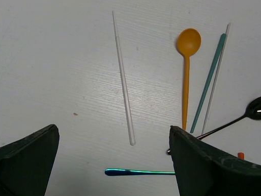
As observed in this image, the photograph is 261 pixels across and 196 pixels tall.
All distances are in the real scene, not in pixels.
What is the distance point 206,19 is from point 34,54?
31.2cm

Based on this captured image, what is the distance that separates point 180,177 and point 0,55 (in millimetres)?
338

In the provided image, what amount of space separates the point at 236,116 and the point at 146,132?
161 millimetres

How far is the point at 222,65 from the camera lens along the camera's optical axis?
365 millimetres

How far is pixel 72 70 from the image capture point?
331mm

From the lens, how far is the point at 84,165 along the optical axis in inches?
12.10

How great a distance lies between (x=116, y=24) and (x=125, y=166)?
9.50 inches

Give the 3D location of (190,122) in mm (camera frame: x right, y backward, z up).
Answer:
(102, -340, -42)

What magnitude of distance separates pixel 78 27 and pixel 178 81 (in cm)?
19.6

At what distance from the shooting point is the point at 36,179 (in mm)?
108

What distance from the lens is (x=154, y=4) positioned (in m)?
0.368

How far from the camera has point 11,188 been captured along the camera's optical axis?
0.083 meters

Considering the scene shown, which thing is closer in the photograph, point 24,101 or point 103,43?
point 24,101

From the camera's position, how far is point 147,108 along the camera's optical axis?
0.335 meters

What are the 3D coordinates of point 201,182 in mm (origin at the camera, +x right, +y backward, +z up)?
(32, -89, -38)

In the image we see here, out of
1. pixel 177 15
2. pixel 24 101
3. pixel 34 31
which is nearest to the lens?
pixel 24 101

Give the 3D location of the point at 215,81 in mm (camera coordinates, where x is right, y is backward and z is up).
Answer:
(148, -357, 28)

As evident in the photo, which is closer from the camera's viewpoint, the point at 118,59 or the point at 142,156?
the point at 142,156

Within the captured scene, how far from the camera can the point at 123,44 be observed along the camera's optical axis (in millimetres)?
349

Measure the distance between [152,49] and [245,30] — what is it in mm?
181

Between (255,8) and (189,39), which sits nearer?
(189,39)

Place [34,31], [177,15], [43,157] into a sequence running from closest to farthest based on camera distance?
[43,157], [34,31], [177,15]

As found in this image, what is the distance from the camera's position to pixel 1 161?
7.6 centimetres
